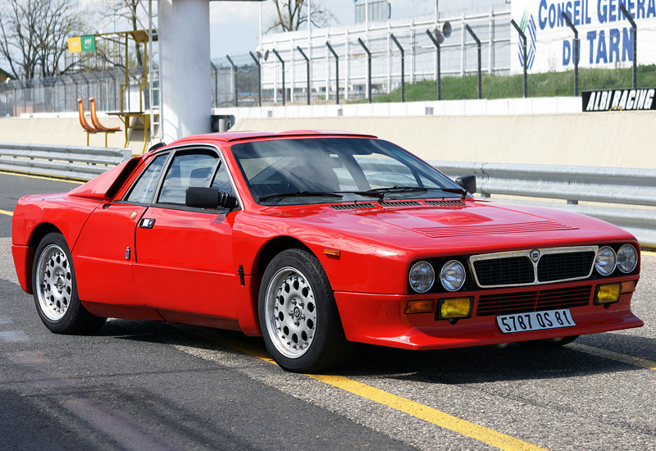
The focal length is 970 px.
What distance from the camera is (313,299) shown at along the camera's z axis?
16.4ft

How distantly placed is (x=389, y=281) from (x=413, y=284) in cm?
12

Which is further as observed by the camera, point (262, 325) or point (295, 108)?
point (295, 108)

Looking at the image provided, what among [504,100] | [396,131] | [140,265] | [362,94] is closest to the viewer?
[140,265]

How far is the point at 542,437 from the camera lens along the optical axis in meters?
3.94

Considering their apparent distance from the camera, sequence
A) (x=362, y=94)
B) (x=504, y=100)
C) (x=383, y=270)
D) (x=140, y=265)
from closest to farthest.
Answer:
(x=383, y=270) < (x=140, y=265) < (x=504, y=100) < (x=362, y=94)

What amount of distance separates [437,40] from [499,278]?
55.8ft

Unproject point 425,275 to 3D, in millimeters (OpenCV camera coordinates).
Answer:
(469, 243, 4676)

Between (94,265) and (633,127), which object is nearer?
(94,265)

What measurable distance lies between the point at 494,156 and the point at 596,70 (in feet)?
20.8

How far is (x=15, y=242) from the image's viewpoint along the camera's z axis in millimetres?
7164

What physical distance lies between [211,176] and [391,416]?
7.36 ft

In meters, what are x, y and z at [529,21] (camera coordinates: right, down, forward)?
(8.07, -8.17, 38.84)

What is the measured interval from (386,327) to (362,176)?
55.5 inches

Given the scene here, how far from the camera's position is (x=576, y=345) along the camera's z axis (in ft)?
19.0

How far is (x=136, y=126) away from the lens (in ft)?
85.3

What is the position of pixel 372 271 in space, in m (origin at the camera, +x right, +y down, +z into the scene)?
(0.22, 0.22, 4.70)

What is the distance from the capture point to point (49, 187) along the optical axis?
1964cm

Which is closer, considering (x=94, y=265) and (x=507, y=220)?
(x=507, y=220)

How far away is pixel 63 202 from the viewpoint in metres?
6.81

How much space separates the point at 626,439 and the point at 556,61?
18799mm

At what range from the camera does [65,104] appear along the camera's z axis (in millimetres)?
39562

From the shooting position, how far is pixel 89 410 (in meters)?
4.57
